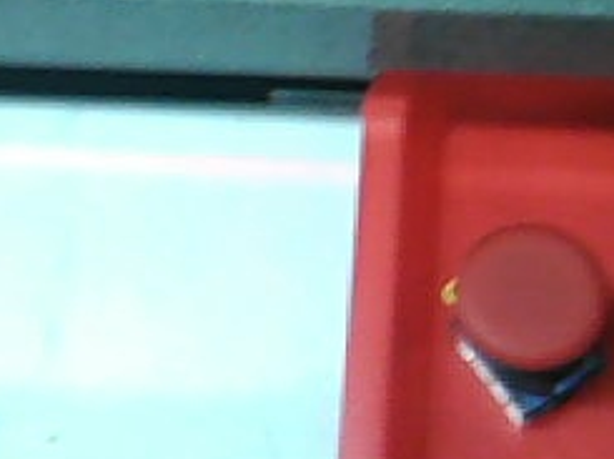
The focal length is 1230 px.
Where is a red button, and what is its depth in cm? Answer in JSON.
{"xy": [532, 289], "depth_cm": 30.5}
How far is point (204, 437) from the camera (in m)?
0.383
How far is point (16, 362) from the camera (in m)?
0.399
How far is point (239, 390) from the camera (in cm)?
38.7
